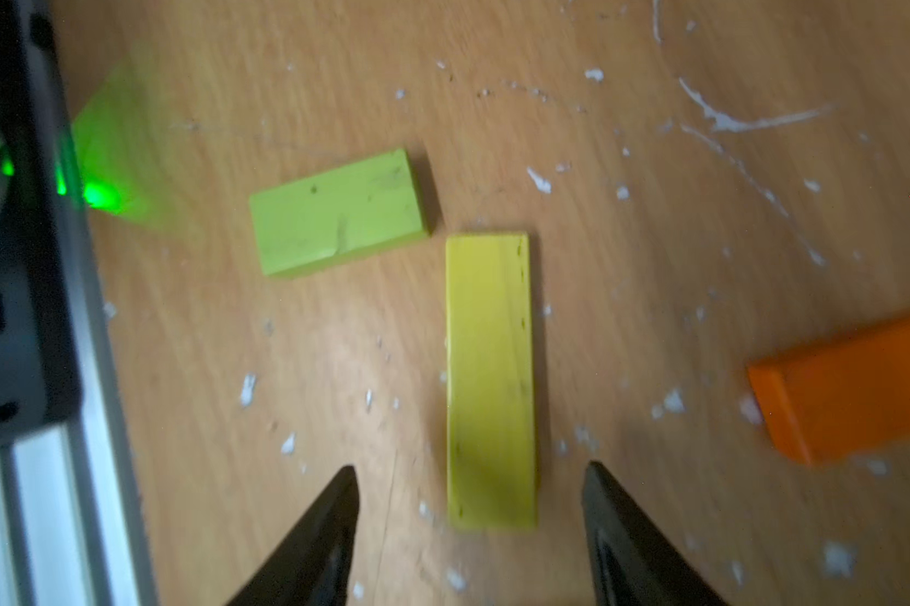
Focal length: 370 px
1. Along the direction of approach, how far does the yellow block at <490, 375> lie ahead of the tips?
30 millimetres
2. For the yellow block at <490, 375>, give the up-or-down offset from the gripper's boresight in the wrist image.
Up 8 millimetres
